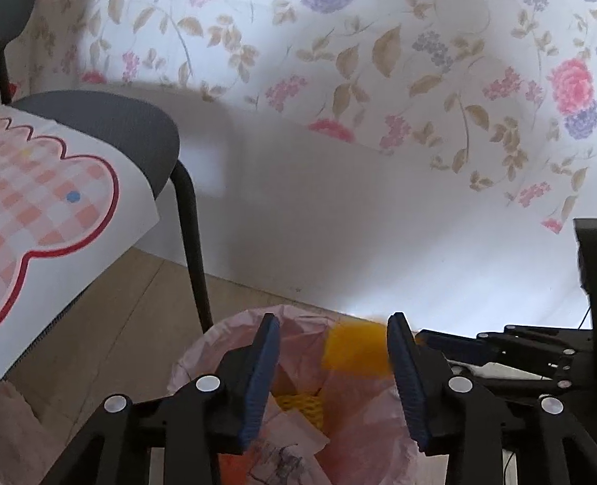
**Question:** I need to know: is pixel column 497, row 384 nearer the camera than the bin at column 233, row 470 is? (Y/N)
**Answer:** Y

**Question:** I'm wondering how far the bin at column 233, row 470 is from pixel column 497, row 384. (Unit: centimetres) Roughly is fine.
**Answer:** ~37 cm

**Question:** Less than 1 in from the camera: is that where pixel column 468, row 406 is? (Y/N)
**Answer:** N

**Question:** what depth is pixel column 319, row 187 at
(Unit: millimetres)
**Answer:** ~575 mm

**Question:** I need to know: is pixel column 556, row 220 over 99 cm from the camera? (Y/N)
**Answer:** N

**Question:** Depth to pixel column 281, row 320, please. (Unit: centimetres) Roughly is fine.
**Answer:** ~37 cm

